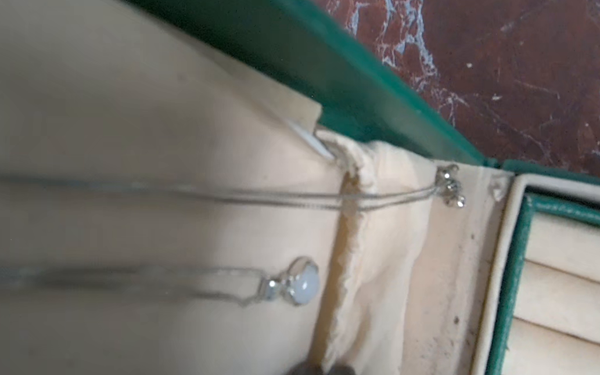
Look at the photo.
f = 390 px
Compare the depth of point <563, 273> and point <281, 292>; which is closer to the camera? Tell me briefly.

In the depth comparison of point <563, 273> and point <281, 292>, the closer one is point <281, 292>.

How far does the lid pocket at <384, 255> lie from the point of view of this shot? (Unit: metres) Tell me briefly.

The lid pocket at <384, 255> has a depth from the camera of 0.102 metres.

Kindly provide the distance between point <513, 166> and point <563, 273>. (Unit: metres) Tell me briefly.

Point <563, 273> lies at a distance from point <513, 166> of about 0.033 metres.

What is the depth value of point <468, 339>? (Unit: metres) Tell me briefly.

Measured from the camera, point <468, 339> is 0.114 metres away.

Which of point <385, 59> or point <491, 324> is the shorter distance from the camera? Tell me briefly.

Measured from the camera, the closer of point <385, 59> and point <491, 324> is point <491, 324>.

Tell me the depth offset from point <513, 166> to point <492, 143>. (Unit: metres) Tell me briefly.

The depth gap between point <513, 166> and the farther point <492, 143> is 0.055 metres.

